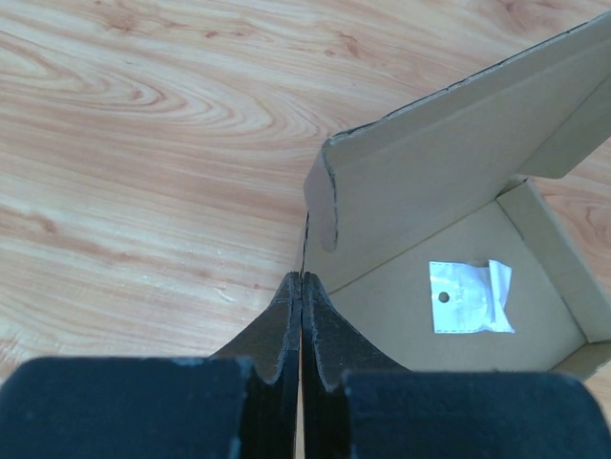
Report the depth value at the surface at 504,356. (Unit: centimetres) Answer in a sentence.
From the viewpoint of this photo, the surface at 504,356 is 29.5cm away.
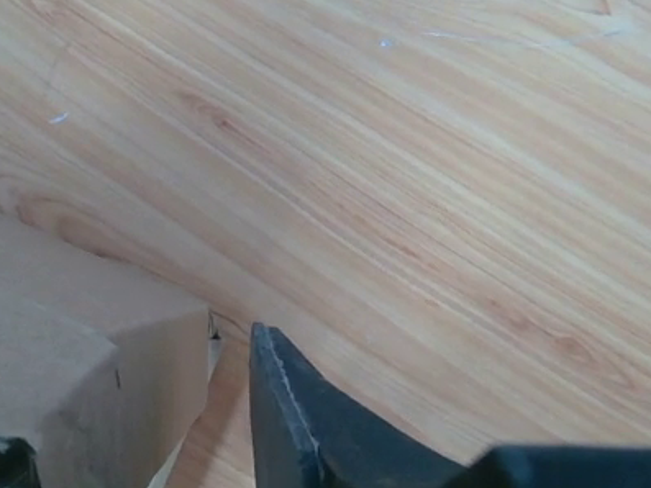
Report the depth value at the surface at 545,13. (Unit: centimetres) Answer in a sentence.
From the viewpoint of this photo, the surface at 545,13 is 27.9cm away.
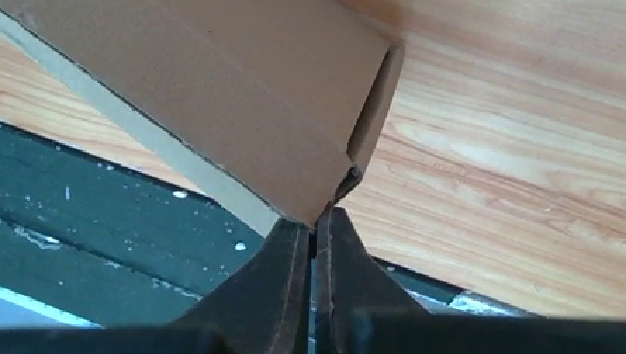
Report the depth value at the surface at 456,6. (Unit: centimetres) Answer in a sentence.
From the viewpoint of this photo, the surface at 456,6 is 25.2cm away.
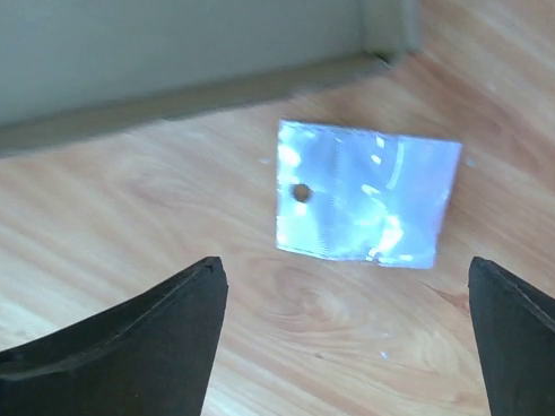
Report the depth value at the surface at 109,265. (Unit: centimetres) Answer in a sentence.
From the viewpoint of this photo, the surface at 109,265 is 21.1cm away.
